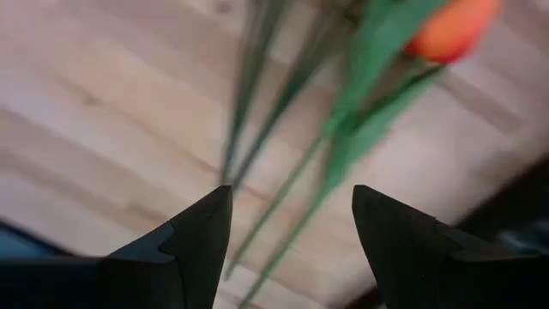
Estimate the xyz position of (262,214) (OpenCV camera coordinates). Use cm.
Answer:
(-0.8, 4.9, 22.3)

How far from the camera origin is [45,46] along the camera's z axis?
0.605ft

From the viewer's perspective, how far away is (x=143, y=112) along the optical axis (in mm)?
196

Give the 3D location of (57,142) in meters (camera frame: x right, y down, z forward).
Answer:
(-0.174, -0.007, 0.223)

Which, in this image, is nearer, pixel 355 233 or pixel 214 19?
pixel 214 19

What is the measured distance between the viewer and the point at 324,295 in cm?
25.8

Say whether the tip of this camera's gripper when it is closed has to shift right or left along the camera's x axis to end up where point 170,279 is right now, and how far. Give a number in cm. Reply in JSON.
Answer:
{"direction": "left", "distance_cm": 3.1}

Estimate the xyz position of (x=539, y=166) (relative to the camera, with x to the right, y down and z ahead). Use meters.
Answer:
(0.159, 0.009, 0.164)

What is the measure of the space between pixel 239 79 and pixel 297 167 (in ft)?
0.234

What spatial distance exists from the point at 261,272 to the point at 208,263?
198 mm

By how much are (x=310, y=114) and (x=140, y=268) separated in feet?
0.476

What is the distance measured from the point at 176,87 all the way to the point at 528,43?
0.648 ft

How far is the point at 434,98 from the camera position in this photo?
0.158 metres

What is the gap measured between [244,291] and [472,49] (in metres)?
0.269

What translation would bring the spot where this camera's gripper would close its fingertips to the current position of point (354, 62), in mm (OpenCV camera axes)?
(34, -68, 42)

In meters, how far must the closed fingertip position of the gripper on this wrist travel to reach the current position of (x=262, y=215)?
0.120

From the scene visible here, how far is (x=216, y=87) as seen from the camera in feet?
0.584

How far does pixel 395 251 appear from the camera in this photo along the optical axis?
77 mm

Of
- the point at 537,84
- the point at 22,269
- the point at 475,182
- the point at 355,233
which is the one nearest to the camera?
the point at 22,269

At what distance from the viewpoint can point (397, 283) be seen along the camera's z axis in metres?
0.077

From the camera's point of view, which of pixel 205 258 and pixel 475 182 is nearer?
pixel 205 258

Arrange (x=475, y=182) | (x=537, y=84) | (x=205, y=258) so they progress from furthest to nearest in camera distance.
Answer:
1. (x=475, y=182)
2. (x=537, y=84)
3. (x=205, y=258)

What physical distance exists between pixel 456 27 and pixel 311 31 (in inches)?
2.70

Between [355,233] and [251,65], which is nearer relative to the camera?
[251,65]

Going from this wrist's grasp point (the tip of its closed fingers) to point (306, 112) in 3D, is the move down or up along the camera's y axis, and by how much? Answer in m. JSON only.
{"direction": "up", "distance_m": 0.043}

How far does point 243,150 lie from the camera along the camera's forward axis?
0.646 ft

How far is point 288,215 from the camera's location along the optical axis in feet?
0.718
